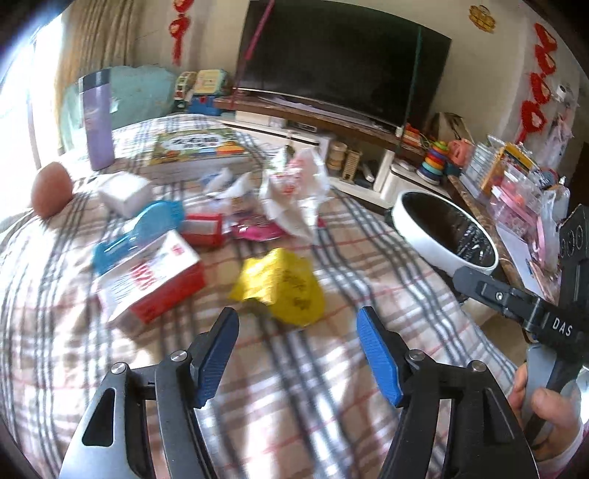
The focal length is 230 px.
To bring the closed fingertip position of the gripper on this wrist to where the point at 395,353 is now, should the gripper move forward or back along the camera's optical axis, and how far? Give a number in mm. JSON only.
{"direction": "back", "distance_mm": 56}

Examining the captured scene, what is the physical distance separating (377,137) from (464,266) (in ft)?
3.617

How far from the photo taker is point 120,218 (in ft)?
0.695

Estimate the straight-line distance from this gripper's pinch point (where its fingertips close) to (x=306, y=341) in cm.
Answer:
4.7

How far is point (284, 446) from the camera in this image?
0.101m

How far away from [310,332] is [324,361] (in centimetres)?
2.6

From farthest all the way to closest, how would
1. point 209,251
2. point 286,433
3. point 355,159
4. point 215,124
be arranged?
1. point 355,159
2. point 215,124
3. point 209,251
4. point 286,433

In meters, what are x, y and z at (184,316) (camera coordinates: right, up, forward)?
(-0.085, -0.048, 0.151)

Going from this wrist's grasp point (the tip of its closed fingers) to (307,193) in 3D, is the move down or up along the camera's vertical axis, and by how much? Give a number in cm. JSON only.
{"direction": "up", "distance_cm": 9.1}

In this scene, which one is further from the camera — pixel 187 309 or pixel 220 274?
pixel 220 274

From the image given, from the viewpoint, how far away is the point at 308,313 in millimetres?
152

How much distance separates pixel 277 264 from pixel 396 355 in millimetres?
98

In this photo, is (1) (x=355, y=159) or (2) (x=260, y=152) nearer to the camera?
(2) (x=260, y=152)

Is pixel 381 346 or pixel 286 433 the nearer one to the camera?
pixel 381 346

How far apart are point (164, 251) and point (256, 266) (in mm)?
76

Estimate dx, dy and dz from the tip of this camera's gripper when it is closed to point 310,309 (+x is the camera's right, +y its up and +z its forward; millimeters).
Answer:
(9, -5, 22)

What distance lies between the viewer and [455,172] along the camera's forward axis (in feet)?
3.044

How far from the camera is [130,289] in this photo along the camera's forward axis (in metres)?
0.129

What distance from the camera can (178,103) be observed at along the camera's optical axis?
1240mm

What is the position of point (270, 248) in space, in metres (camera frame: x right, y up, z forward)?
(-0.027, 0.004, 0.218)

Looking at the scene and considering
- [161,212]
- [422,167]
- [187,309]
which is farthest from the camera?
[422,167]

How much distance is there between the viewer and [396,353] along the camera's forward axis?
75mm

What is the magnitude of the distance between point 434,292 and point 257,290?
19.0 cm

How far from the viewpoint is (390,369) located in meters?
0.069

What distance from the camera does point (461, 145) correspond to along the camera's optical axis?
33.74 inches

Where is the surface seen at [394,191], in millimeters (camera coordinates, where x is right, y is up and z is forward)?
(522, 334, 1124)

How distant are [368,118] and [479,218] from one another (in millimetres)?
918
